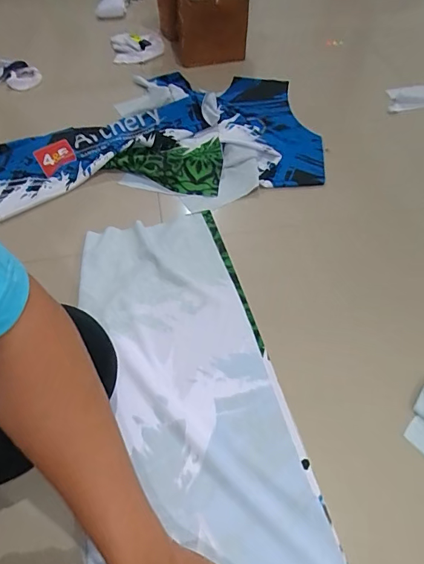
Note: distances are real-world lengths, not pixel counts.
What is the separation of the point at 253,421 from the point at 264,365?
2.88 inches

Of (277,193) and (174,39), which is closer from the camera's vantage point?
(277,193)

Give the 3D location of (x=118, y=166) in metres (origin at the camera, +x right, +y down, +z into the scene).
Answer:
(-0.175, -0.218, 0.769)

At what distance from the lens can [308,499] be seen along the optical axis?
1.518 ft

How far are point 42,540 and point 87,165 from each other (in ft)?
1.93

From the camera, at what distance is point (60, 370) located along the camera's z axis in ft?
1.08

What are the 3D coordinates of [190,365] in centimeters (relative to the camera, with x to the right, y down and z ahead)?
(-2.9, 10.7, 55.4)

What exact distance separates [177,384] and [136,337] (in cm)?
9.0

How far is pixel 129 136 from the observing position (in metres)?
0.81

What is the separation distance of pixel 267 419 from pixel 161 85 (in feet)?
2.45

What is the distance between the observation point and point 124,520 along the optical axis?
0.36 m

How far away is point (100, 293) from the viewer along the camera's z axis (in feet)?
2.01

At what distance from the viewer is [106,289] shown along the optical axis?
618 millimetres

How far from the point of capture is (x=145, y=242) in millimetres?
668

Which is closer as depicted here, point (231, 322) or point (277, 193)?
point (231, 322)

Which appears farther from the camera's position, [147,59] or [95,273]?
[147,59]

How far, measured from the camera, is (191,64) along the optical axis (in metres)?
1.07

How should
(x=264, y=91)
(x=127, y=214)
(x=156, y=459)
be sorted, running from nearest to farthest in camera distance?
1. (x=156, y=459)
2. (x=127, y=214)
3. (x=264, y=91)

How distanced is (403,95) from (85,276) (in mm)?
770

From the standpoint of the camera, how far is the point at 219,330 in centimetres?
58.2

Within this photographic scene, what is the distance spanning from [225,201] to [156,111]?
11.14 inches

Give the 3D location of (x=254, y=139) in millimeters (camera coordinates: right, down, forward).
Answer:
(82, -277, 806)

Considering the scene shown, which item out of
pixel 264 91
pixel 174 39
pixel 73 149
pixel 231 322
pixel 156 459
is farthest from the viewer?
pixel 174 39
